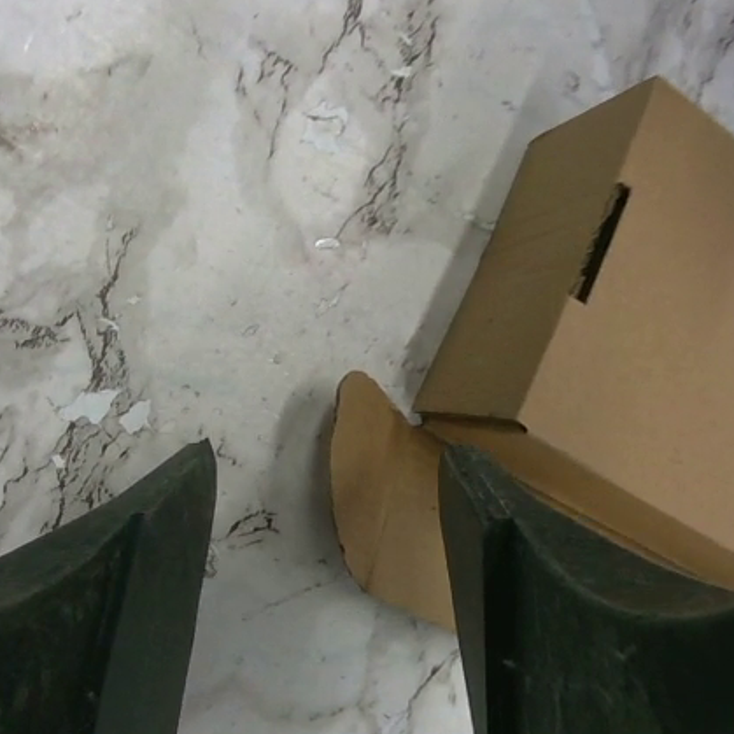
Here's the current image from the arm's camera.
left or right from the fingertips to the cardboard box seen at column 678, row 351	Right.
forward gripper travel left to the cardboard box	2 cm.
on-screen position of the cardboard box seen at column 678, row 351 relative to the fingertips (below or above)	Above.
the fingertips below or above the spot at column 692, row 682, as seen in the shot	Above.
